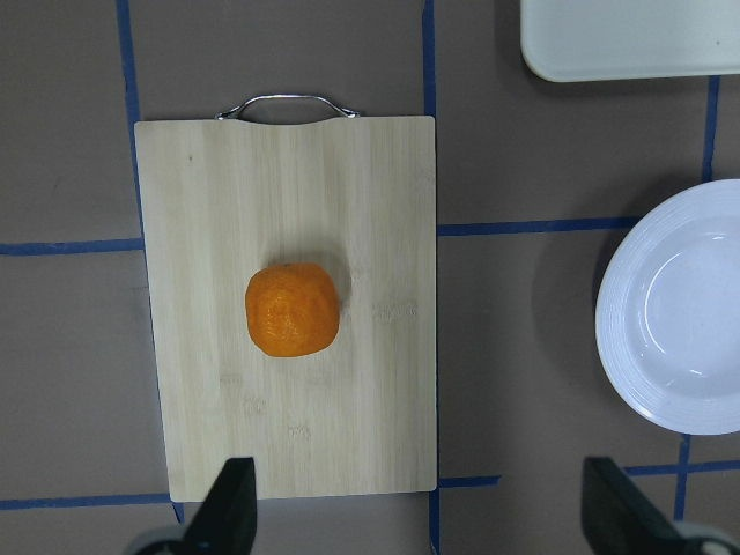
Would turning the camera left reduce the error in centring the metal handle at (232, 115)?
yes
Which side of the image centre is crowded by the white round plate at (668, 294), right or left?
right
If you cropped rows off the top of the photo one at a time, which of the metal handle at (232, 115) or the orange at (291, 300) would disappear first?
the metal handle
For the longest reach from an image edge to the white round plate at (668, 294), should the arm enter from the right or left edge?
left
